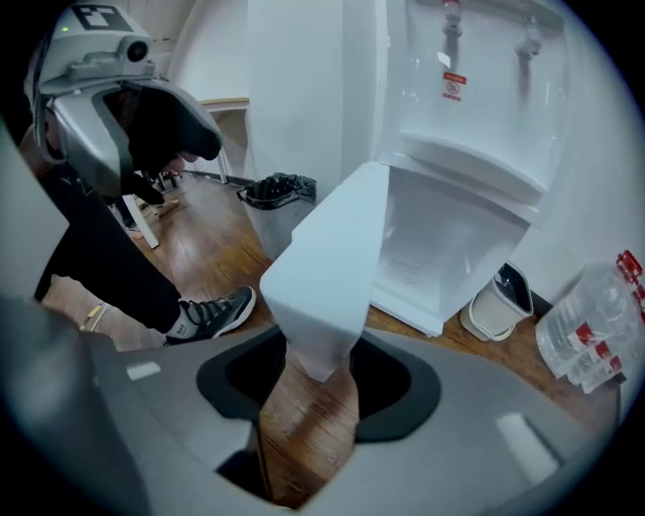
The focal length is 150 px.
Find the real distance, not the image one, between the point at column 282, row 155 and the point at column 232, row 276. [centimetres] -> About 53 cm
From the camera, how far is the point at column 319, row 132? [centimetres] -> About 42 cm
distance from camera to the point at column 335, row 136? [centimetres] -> About 40 cm
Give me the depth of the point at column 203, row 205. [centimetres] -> About 104 cm
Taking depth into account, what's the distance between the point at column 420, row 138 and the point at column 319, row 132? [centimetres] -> About 39 cm
